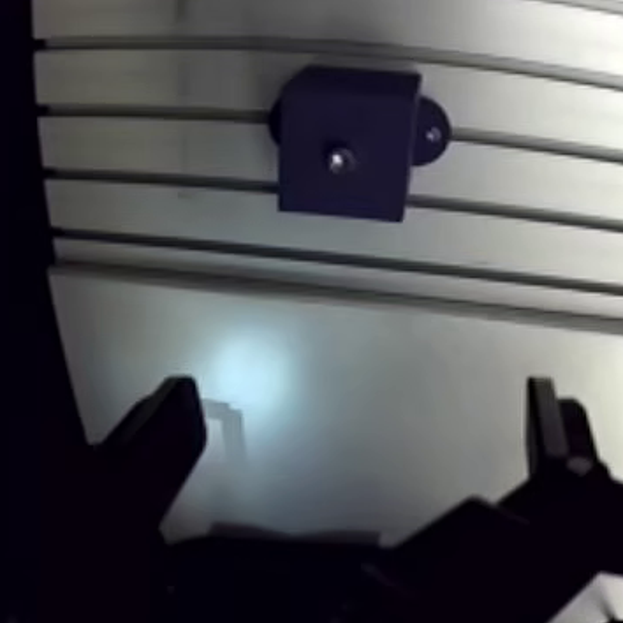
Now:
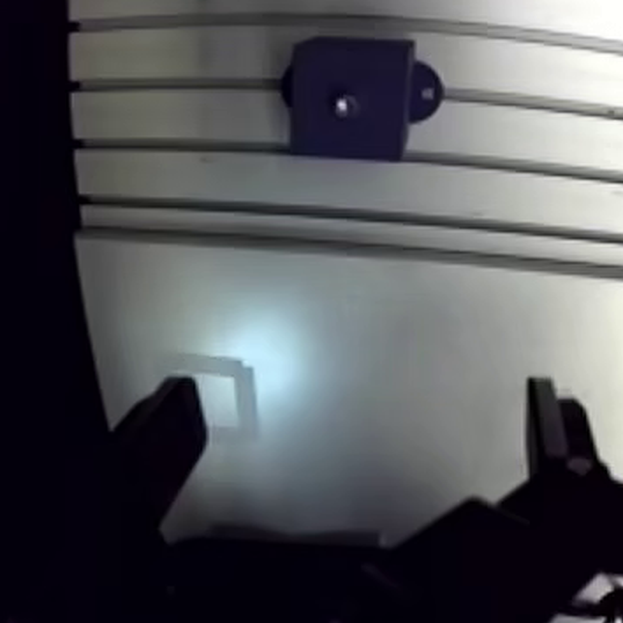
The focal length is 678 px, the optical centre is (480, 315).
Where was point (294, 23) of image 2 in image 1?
[283, 49]
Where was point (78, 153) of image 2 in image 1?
[48, 183]
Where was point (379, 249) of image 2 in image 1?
[376, 296]
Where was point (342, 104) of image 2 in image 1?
[337, 158]
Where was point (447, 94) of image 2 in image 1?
[455, 134]
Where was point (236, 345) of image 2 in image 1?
[224, 379]
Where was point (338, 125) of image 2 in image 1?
[334, 179]
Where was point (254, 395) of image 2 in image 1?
[241, 429]
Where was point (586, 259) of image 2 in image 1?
[599, 311]
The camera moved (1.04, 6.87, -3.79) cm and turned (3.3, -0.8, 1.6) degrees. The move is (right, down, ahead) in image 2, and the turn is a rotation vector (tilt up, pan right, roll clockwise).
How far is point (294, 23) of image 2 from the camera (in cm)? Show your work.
In image 1: (283, 49)
Lens distortion: too large to triangulate
Depth by eye ≈ 45.0 cm
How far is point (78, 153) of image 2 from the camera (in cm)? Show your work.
In image 1: (48, 183)
Lens distortion: too large to triangulate
Depth by eye ≈ 47.9 cm
